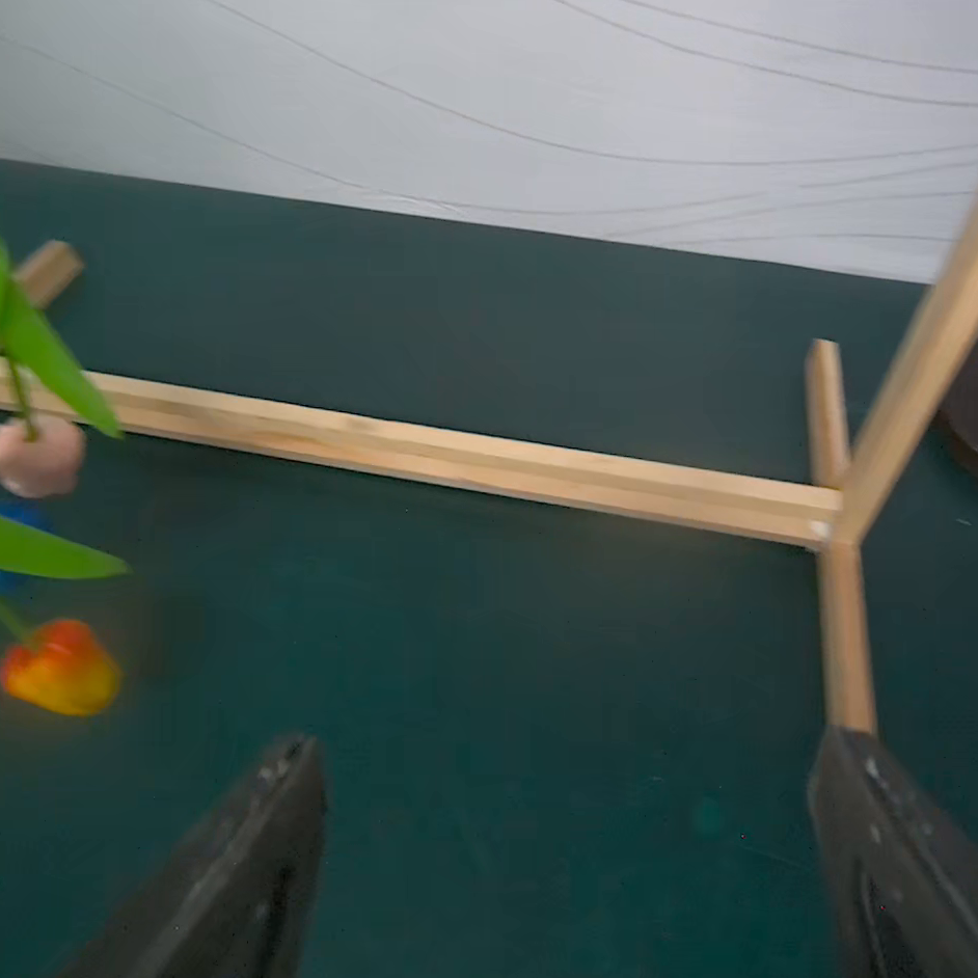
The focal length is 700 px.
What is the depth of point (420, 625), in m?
0.38
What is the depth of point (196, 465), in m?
0.46
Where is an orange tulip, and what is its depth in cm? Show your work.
Location: (62, 675)
Edge pixels: (31, 638), (88, 715)
Span in pixels = sqrt((88 - 31)**2 + (715 - 638)**2) = 96 px
Real span ~ 4.6 cm
Depth = focal length * real span / span in pixels = 700 * 4.6 / 96 = 33.5 cm
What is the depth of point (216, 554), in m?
0.42
